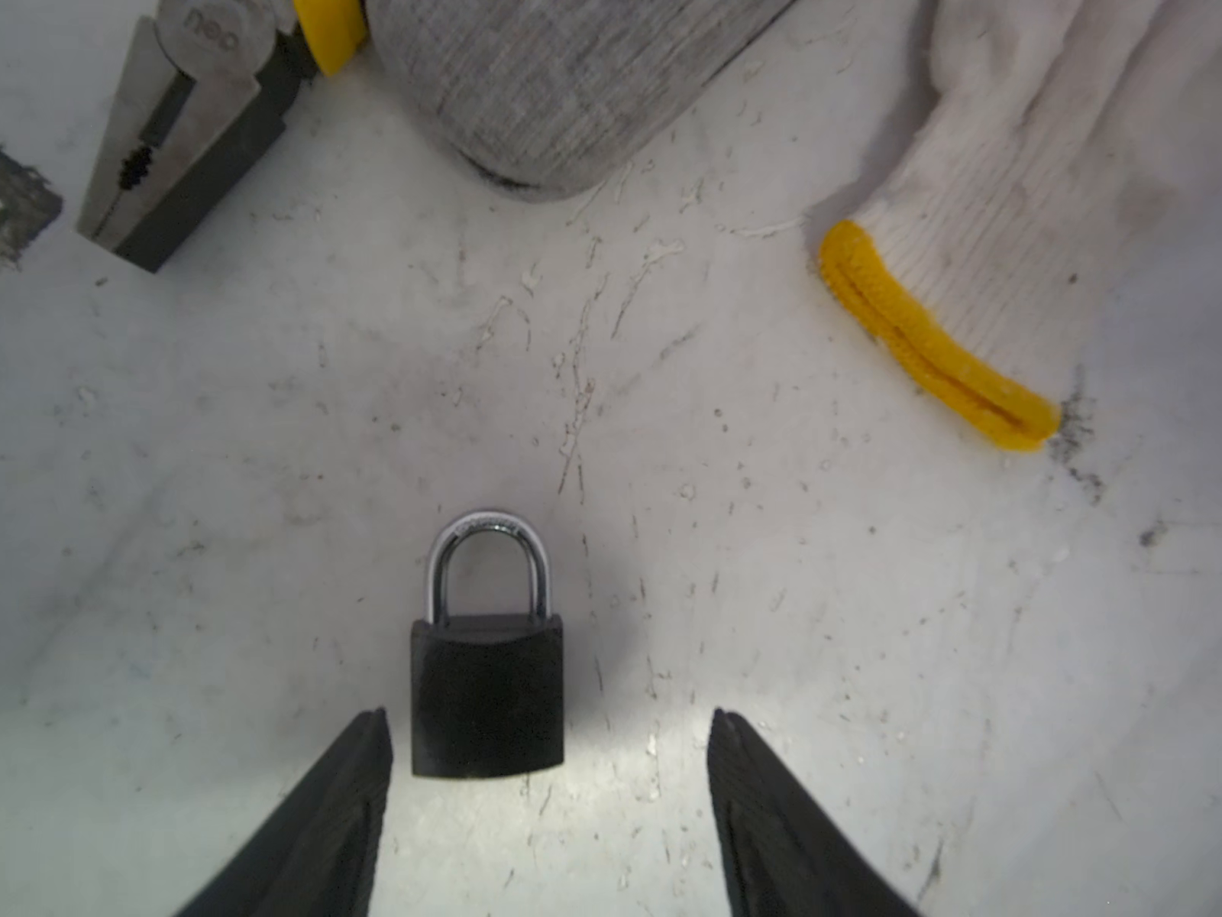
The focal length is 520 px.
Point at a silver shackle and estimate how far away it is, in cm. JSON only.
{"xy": [488, 520], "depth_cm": 10.9}
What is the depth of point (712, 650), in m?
0.12
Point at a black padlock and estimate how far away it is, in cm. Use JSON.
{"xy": [483, 660], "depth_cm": 10.4}
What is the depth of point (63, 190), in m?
0.11
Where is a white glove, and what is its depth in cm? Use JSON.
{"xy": [1099, 100], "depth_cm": 11.6}
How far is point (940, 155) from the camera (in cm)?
11.4
